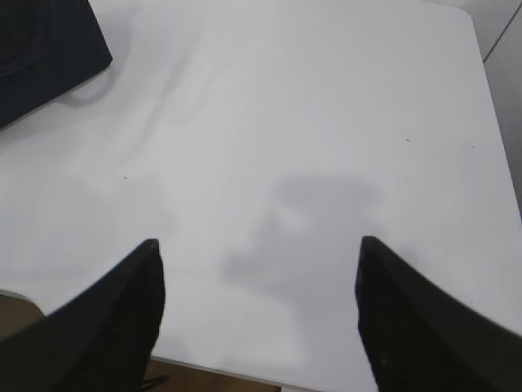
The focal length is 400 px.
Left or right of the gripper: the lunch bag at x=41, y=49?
left
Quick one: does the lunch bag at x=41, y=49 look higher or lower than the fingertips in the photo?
higher
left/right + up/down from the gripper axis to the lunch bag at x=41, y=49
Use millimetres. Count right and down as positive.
-198, -29
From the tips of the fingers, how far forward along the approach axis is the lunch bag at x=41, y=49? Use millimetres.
300
